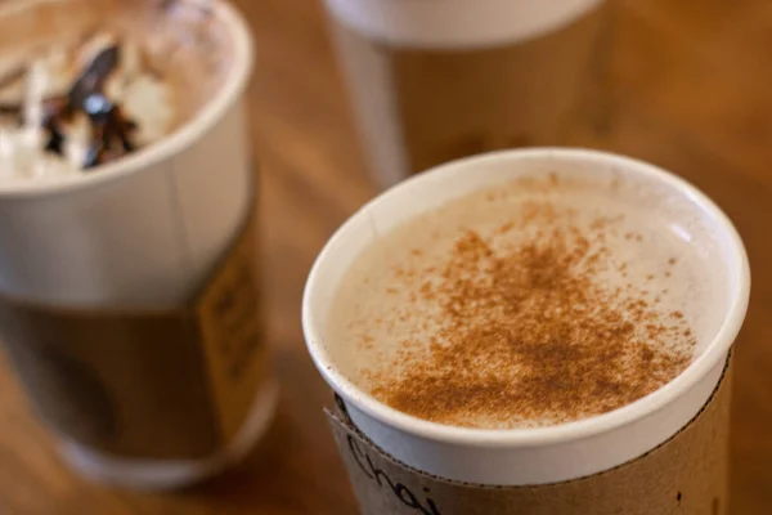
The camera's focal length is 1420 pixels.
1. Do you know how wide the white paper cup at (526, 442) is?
That'd be about 88 millimetres.
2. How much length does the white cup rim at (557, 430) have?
Somewhere around 88 millimetres.
